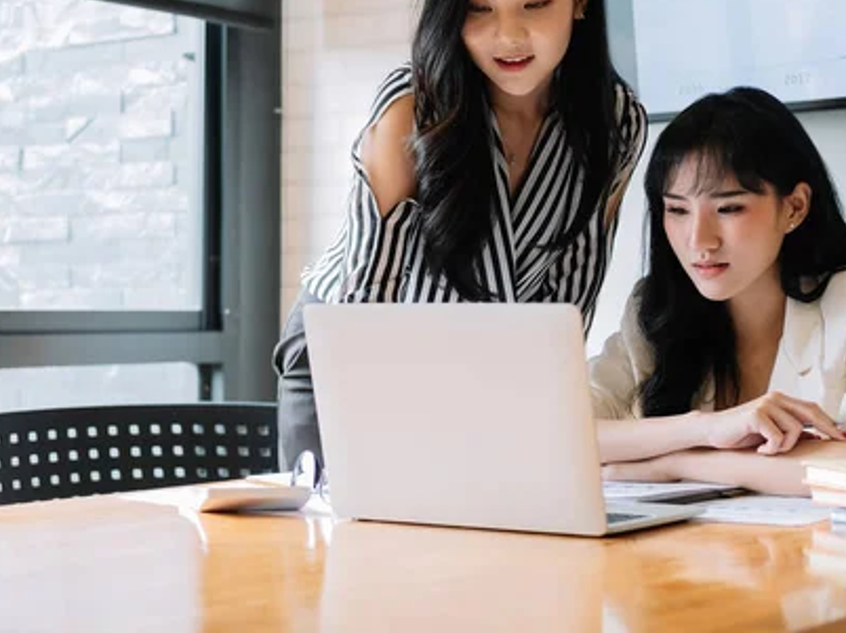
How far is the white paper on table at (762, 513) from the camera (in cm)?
156.9
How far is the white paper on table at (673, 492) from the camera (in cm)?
172.0
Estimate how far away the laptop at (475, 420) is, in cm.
146.9
